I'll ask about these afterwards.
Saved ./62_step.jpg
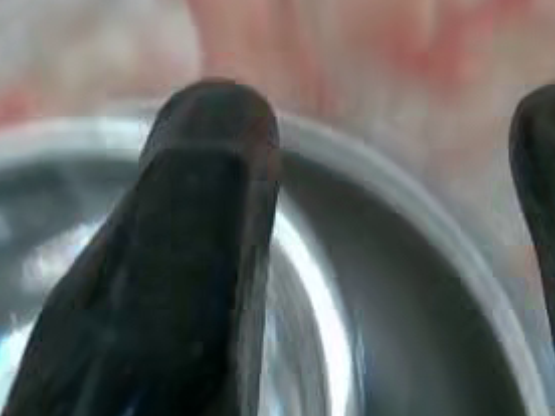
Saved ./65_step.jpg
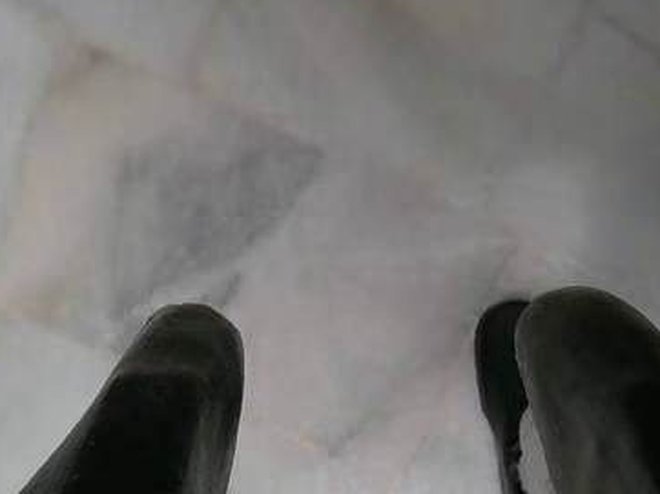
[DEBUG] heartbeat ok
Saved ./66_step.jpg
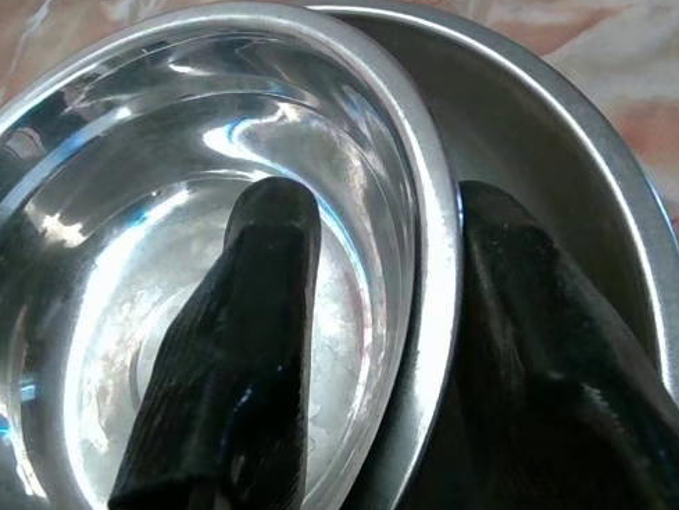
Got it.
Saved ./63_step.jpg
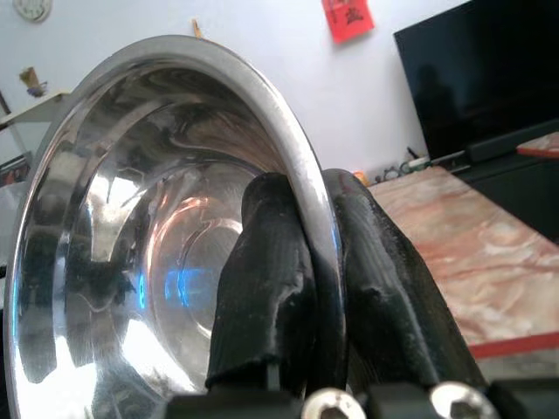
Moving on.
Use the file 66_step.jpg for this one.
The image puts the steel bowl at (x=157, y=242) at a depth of 6.1 in.
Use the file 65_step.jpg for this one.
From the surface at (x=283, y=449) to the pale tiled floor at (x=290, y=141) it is 10.6 in.
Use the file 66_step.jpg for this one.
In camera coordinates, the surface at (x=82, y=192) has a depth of 6.0 in.
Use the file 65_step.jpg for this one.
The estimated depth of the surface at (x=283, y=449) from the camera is 25.6 in.
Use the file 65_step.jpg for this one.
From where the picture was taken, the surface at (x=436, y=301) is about 24.8 in away.
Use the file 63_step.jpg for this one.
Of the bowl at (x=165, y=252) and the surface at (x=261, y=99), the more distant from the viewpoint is the bowl at (x=165, y=252).
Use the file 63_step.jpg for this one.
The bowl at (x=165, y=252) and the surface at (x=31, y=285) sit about 2.2 in from each other.
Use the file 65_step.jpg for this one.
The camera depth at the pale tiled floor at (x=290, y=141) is 25.7 in.
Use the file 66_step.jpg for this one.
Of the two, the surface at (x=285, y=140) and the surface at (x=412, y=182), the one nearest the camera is the surface at (x=412, y=182).
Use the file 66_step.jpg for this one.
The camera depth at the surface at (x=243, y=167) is 5.8 in.
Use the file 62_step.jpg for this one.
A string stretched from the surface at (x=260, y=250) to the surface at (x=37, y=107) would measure 8.8 in.
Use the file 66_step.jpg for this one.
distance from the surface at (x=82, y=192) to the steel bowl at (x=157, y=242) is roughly 1.0 in
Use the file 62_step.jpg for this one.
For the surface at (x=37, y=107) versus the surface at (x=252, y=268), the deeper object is the surface at (x=37, y=107).
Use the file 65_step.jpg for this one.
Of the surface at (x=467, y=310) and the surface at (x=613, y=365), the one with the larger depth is the surface at (x=467, y=310).
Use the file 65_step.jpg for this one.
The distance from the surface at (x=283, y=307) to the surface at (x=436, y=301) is 5.2 in.
